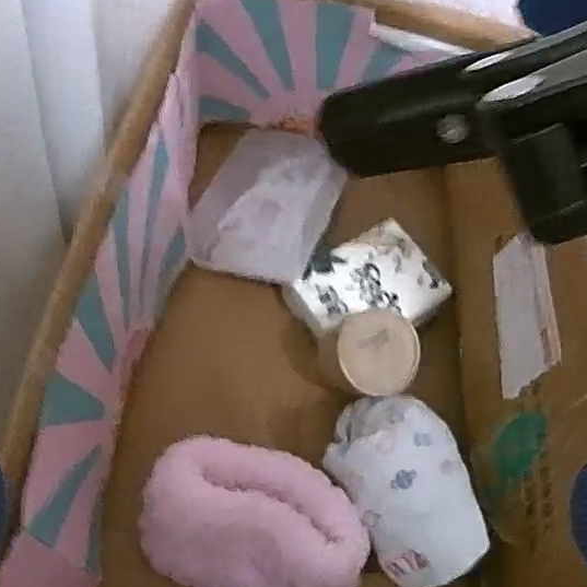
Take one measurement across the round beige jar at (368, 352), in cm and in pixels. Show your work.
Physical size ≈ 4.0 cm
Endpoints: (320, 352), (420, 352)
Size in the image = 420 - 320 = 100 px
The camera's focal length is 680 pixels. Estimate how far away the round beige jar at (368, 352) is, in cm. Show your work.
Depth = focal length * physical size / size in the image = 680 * 4.0 / 100 = 27.2 cm
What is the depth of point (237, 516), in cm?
22.7
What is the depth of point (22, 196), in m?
0.33
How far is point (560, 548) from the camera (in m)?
0.20
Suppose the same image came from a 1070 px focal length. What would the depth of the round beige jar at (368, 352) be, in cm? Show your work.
Depth = focal length * physical size / size in the image = 1070 * 4.0 / 100 = 42.8 cm
